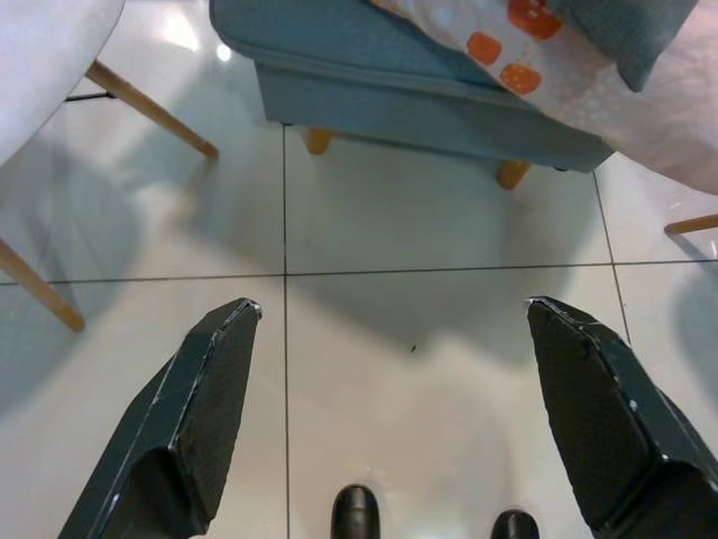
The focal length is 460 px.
What's the distance to the spot at (381, 283) from the camera position?
=> approximately 0.859 metres
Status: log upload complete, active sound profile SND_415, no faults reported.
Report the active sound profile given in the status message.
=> SND_415
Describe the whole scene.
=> The camera looks down at a shiny, pale tiled floor between two dark gripper jaws. At the top is a blue-grey upholstered piece of furniture with short wooden legs, partly covered by a pale fabric with orange designs. A round white surface and slim wooden legs are visible on the left, and a tiny dark speck lies on the floor.
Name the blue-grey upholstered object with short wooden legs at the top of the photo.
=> A piece of upholstered furniture, like a sofa
Is it the spot at (581, 30) or the spot at (370, 84) that's farther from the camera?
=> the spot at (370, 84)
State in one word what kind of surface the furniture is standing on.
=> Tiles
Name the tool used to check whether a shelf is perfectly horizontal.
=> A spirit level
